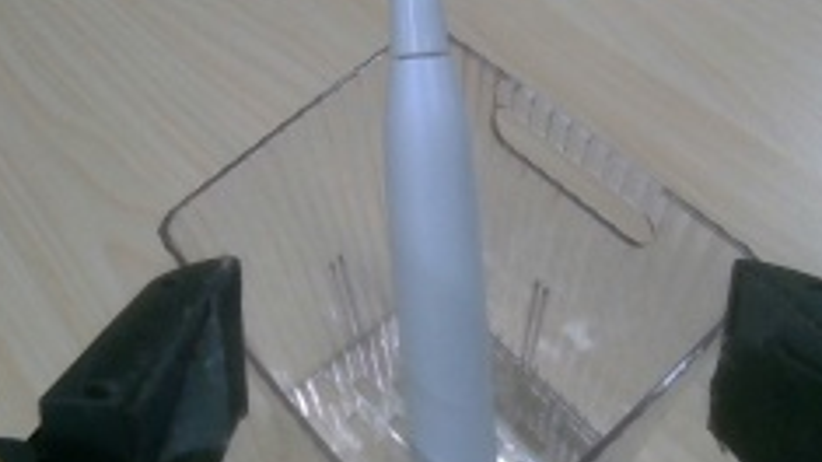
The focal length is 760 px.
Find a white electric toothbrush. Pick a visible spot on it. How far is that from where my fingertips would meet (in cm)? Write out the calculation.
Where the fingertips would meet: at (471, 299), depth ≈ 11.2 cm
White electric toothbrush: at (435, 257), depth ≈ 19.3 cm
Forward = object depth − fingertip depth = 19.3 − 11.2 = 8.1 cm
Right of the fingertips ≈ -0.3 cm
Down from the fingertips ≈ -0.6 cm
Total distance = √(forward² + right² + down²) = √(8.1² + (-0.3)² + (-0.6)²) = 8.1 cm
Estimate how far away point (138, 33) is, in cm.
38.7
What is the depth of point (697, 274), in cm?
17.6
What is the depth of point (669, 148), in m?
0.327
